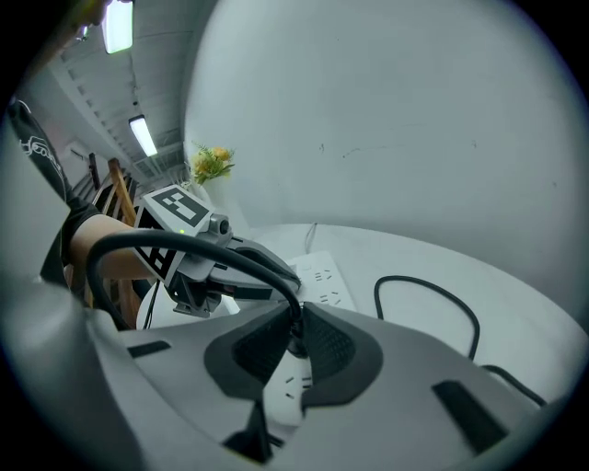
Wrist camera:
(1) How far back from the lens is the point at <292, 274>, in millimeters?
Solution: 174 millimeters
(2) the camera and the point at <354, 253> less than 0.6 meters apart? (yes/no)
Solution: Yes
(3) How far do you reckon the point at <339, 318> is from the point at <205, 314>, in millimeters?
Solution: 187 millimeters
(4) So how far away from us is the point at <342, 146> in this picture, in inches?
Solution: 11.3 inches
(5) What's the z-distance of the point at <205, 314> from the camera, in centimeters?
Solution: 16.2 centimeters
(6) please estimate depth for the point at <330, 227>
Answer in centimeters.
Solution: 38.8 centimeters
